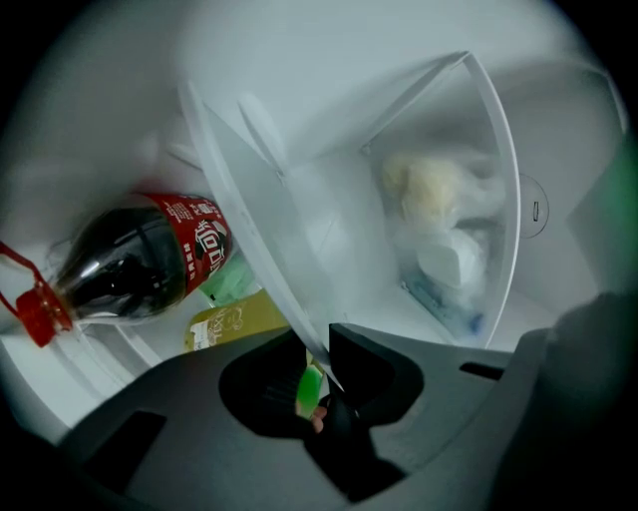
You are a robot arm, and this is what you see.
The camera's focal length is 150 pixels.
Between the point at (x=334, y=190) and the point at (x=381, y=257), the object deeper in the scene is the point at (x=381, y=257).
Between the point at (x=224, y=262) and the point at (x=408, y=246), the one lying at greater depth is the point at (x=408, y=246).
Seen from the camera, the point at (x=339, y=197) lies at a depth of 12.5 in.
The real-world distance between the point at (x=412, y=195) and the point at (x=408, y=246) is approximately 4.8 in.
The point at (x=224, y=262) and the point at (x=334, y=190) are 10.1 in apart.
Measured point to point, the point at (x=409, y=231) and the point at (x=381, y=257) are 4.7 in apart.
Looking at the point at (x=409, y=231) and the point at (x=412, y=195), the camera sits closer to the point at (x=412, y=195).
